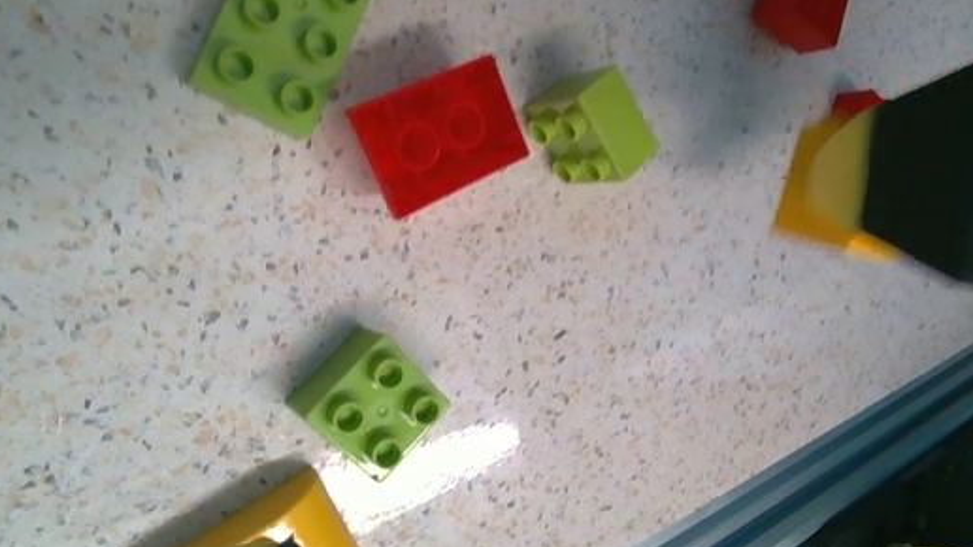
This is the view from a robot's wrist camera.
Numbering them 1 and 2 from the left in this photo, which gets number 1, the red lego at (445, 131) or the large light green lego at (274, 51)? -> the large light green lego
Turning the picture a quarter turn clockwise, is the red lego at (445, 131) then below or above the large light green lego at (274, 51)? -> below
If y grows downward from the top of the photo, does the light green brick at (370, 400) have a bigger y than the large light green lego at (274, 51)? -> yes
